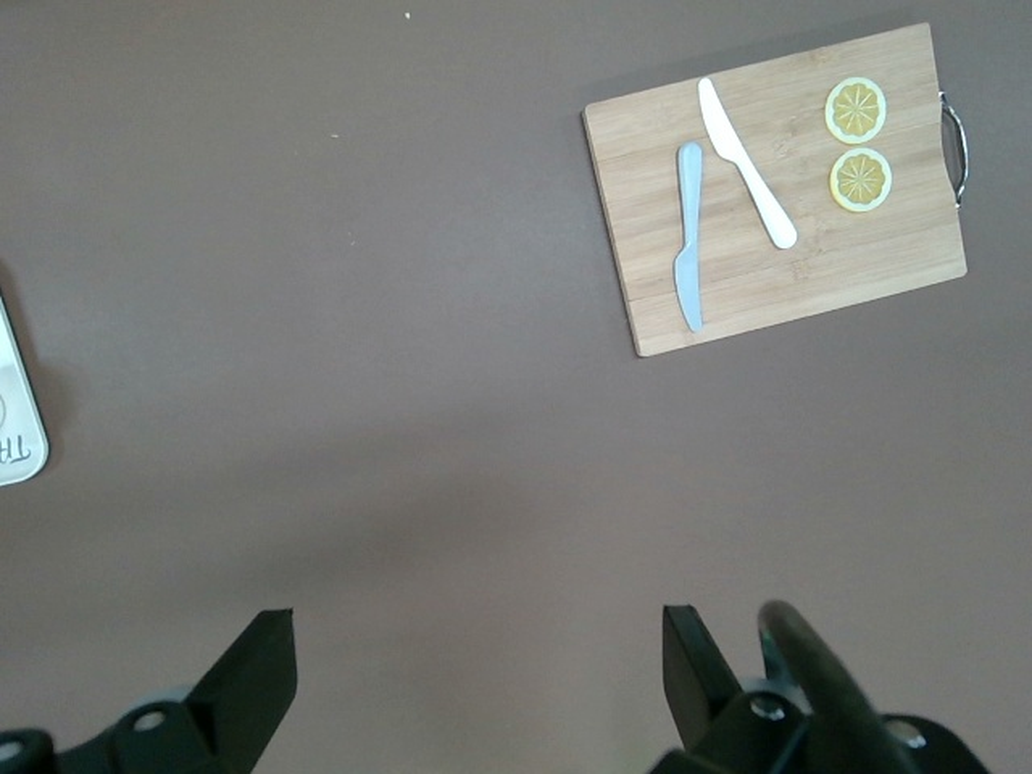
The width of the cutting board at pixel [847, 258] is 329 mm.
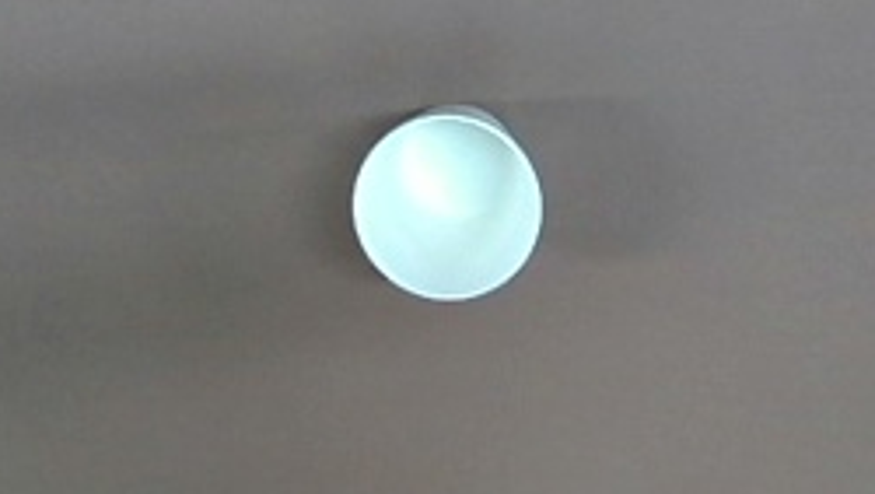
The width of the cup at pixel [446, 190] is 78 mm.
